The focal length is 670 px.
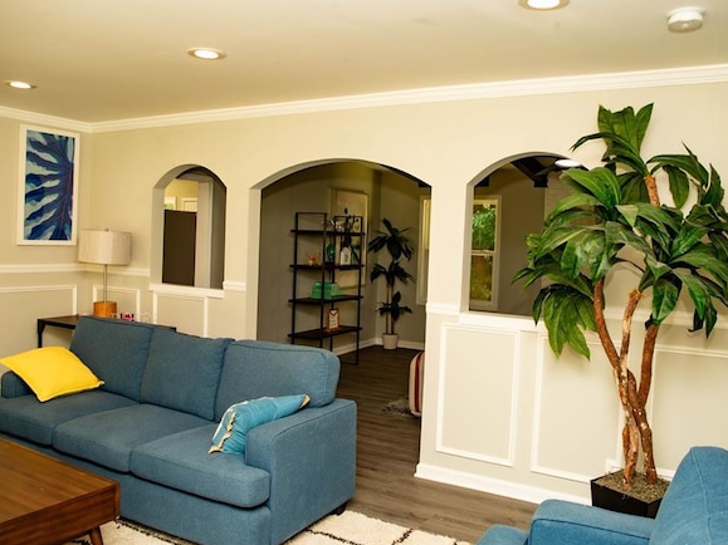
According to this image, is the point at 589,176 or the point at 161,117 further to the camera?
the point at 161,117

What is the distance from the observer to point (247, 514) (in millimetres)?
2911

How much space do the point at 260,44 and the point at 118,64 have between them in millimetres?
993

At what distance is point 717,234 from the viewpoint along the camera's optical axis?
3030mm

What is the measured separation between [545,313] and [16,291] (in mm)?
4213

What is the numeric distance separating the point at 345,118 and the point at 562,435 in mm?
2423

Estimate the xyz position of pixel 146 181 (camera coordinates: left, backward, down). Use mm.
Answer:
(1808, -5534, -758)

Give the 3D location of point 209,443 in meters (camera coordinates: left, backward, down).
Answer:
(0.75, -3.25, 0.84)

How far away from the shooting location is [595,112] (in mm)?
3726

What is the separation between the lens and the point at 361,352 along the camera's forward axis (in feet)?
28.3

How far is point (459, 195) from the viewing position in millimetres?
4127

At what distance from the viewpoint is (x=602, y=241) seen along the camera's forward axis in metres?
2.91

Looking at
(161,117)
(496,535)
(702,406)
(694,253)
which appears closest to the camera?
(496,535)

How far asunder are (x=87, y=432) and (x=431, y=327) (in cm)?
209

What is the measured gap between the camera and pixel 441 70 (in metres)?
3.69

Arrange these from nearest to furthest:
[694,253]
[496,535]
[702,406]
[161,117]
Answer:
[496,535], [694,253], [702,406], [161,117]

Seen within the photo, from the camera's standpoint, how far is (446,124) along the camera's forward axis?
4150mm

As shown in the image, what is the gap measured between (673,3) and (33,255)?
16.3 feet

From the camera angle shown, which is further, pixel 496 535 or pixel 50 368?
pixel 50 368

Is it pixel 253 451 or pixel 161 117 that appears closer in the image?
pixel 253 451

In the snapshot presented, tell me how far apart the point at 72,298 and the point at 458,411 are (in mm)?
3592

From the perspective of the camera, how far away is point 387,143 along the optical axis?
4.34 meters

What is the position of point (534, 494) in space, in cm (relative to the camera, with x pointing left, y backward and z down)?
(-100, -393, 130)
